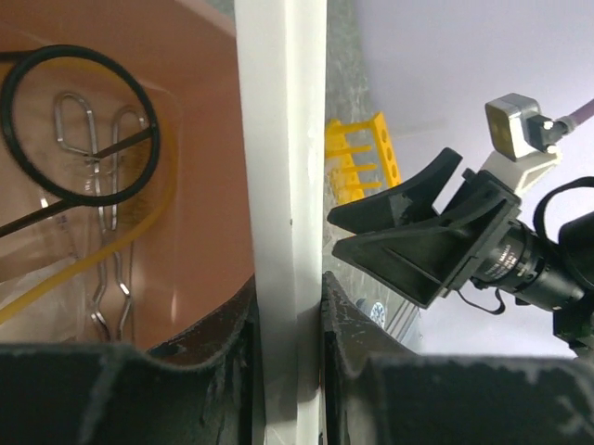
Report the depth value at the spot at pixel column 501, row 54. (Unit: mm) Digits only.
710
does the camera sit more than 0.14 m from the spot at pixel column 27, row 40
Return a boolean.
true
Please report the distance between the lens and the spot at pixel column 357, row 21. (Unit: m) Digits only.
0.770
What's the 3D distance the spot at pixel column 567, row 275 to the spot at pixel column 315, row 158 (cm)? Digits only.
30.8
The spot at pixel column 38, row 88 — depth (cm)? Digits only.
30.5
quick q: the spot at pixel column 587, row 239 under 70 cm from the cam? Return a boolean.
true
